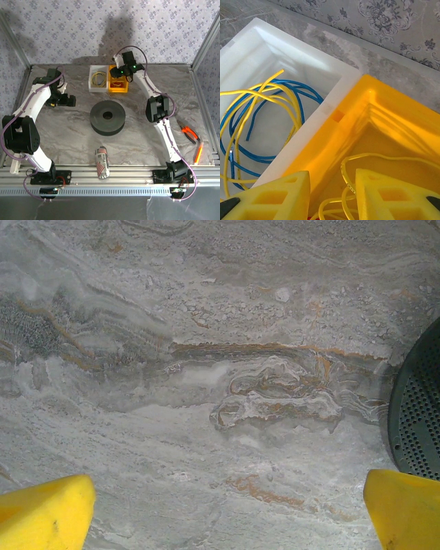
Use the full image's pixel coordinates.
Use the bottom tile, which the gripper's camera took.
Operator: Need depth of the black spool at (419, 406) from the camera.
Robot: 21.5 cm
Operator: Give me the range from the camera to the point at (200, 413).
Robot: 21.2 cm
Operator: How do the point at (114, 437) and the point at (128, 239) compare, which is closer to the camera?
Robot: the point at (128, 239)
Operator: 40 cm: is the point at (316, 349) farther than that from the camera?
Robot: no
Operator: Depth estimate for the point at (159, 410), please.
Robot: 21.0 cm
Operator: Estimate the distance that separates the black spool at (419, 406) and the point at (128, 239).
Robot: 25.4 cm
